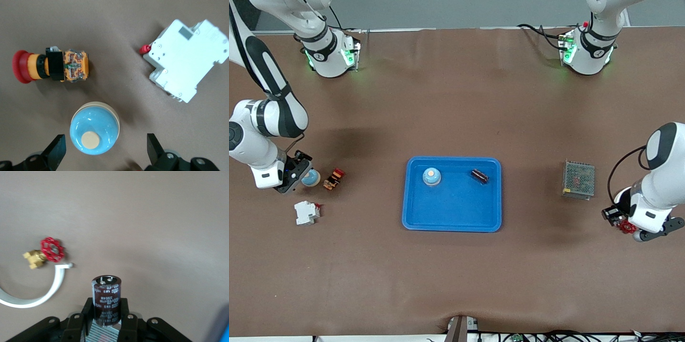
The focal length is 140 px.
the white circuit breaker at pixel x=186, y=58 side relative to gripper (left/right) ... right
the red-capped push button at pixel x=50, y=65 side relative to gripper (left/right) ... left
